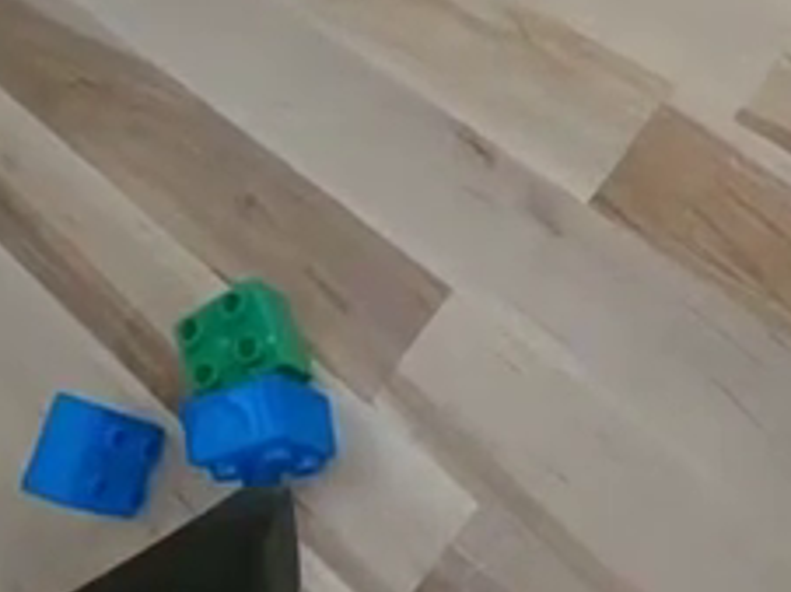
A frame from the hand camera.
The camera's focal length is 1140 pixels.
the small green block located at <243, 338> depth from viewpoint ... 34.6 centimeters
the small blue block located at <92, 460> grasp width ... 3.5 centimeters
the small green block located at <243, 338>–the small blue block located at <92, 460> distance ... 6.0 centimeters
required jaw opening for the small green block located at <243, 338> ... 3.7 centimeters
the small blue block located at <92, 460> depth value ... 34.7 centimeters
